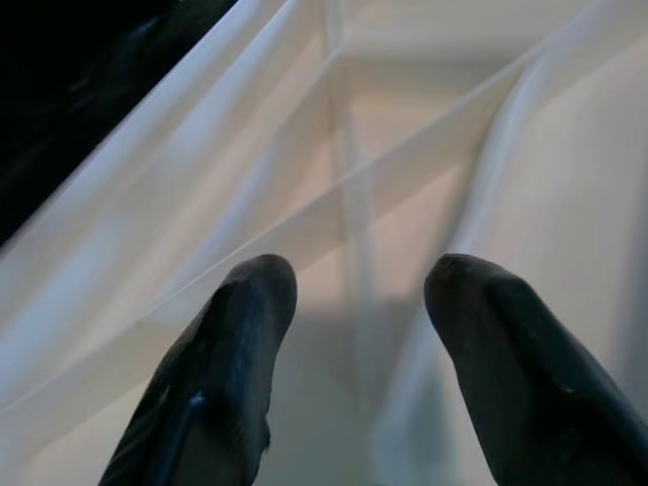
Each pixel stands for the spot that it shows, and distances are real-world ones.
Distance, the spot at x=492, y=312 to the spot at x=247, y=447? 1.9 in
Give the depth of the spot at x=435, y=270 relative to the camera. 3.9 in
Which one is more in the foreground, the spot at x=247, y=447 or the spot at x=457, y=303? The spot at x=247, y=447
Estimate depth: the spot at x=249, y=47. 8.0 in
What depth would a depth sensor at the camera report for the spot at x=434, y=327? 3.8 in
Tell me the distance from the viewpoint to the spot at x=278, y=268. 3.6 in
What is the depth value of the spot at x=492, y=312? 2.8 in
